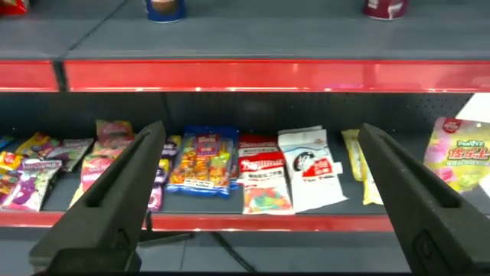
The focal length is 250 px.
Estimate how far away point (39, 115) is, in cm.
78.8
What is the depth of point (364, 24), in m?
0.39
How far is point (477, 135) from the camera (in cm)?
56.8
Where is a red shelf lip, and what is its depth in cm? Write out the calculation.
Position in the image: (135, 75)
Endpoints: (277, 59), (277, 91)
Size in pixels = 91 - 59 = 32 px
Actual size ≈ 4.0 cm
Depth = focal length × actual size / size in pixels = 250 × 4.0 / 32 = 31.2 cm
